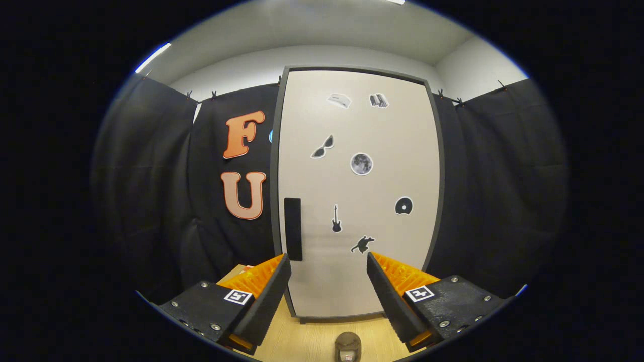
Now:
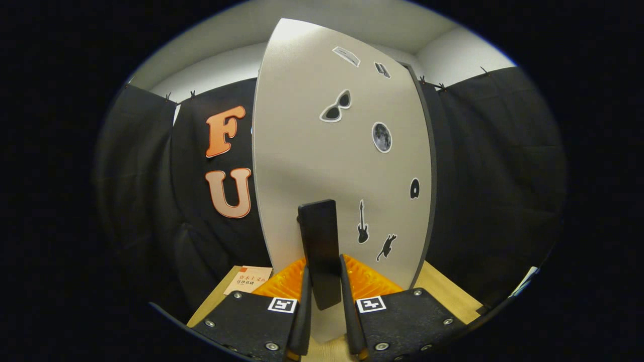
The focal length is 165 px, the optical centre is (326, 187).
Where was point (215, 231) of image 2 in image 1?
[224, 229]
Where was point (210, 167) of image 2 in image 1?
[226, 168]
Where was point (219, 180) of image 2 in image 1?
[233, 181]
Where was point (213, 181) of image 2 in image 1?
[228, 181]
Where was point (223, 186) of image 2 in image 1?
[237, 188]
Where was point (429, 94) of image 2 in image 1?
[445, 109]
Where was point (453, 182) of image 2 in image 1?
[459, 199]
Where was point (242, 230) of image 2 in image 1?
[251, 231]
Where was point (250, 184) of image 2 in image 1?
[264, 188]
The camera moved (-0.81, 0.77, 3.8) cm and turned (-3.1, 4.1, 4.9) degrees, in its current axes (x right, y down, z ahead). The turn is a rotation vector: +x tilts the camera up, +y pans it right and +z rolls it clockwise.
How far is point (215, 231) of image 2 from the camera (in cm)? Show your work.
In image 1: (224, 229)
Lens distortion: too large to triangulate
Estimated depth ~ 73.3 cm
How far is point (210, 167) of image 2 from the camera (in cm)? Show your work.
In image 1: (226, 168)
Lens distortion: too large to triangulate
Estimated depth ~ 69.4 cm
